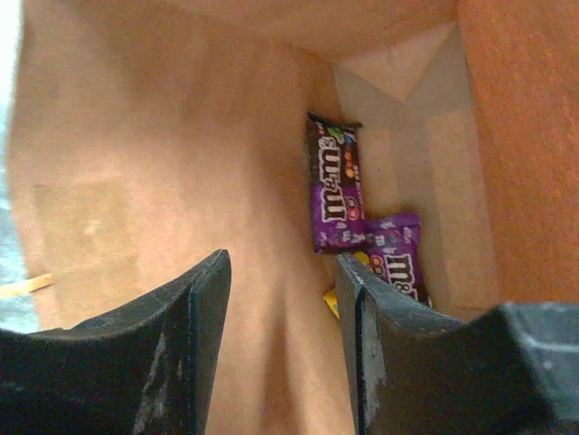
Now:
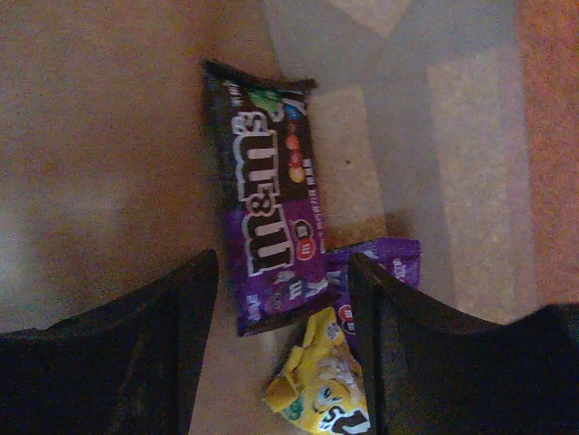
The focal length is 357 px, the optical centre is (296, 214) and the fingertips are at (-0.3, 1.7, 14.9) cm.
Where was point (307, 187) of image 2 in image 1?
[355, 180]
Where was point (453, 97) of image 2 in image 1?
[440, 134]
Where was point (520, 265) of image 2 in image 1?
[482, 238]
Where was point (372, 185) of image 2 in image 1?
[393, 183]
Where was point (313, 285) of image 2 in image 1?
[356, 235]
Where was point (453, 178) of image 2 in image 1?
[441, 181]
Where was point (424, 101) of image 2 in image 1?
[423, 137]
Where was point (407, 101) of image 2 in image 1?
[413, 137]
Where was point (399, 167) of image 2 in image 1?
[409, 174]
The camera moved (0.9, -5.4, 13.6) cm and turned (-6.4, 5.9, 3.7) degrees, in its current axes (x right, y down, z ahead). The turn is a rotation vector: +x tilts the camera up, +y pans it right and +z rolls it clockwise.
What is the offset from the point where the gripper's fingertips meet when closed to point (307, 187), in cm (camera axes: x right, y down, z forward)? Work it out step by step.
Same point in image 1: (355, 180)
Lens distortion: small
Corrected for the turn = (355, 180) rotated by (6.4, -5.9, -3.7) degrees = (315, 137)
Shift in y = 137 - 187 = -50 px
Pixels from centre = 137 - 214 = -77 px
Depth = (focal length * move down - pixels from centre * move ahead) / shift = (357 * (-5.4) - (-77) * 13.6) / (-50) = (-1927.8 - (-1047.2)) / (-50) = -880.6 / (-50) = 17.6 cm
Right of the camera = (x - centre x) * depth / focal length = (307 - 296) * 17.6 / 357 = 0.5 cm
Down from the camera = (y - centre y) * depth / focal length = (187 - 214) * 17.6 / 357 = -1.3 cm
Offset = (right, down, depth) - fingertips = (0.5, -1.3, 17.6) - (-0.3, 1.7, 14.9) = (0.8, -3.0, 2.7) cm
Between the fingers? no
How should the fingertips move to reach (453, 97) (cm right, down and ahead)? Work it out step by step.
Same point in image 1: (440, 134)
Lens distortion: small
Corrected for the turn = (440, 134) rotated by (6.4, -5.9, -3.7) degrees = (396, 86)
Shift in x = 396 - 453 = -57 px
Pixels from centre = 396 - 296 = 100 px
Depth = (focal length * move right - pixels from centre * move ahead) / shift = (357 * 0.9 - 100 * 13.6) / (-57) = (321.3 - 1360) / (-57) = -1038.7 / (-57) = 18.2 cm
Right of the camera = (x - centre x) * depth / focal length = (453 - 296) * 18.2 / 357 = 8.0 cm
Down from the camera = (y - centre y) * depth / focal length = (97 - 214) * 18.2 / 357 = -6.0 cm
Offset = (right, down, depth) - fingertips = (8.0, -6.0, 18.2) - (-0.3, 1.7, 14.9) = (8.3, -7.7, 3.3) cm
Between the fingers? no
